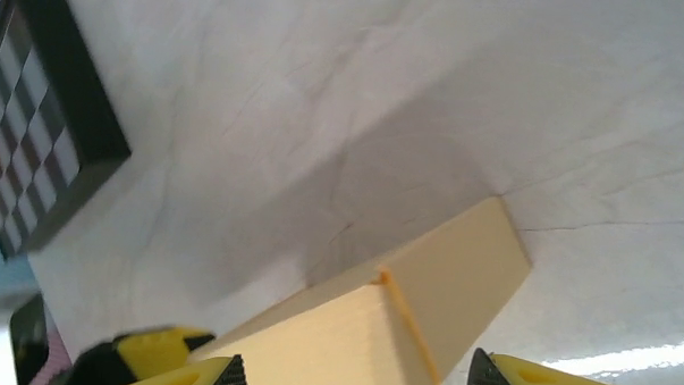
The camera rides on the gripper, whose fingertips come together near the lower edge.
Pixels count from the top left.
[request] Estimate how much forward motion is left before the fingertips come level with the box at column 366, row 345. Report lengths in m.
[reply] 0.043 m
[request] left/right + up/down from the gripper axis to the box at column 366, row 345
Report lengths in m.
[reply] Right 0.004 m, down 0.031 m
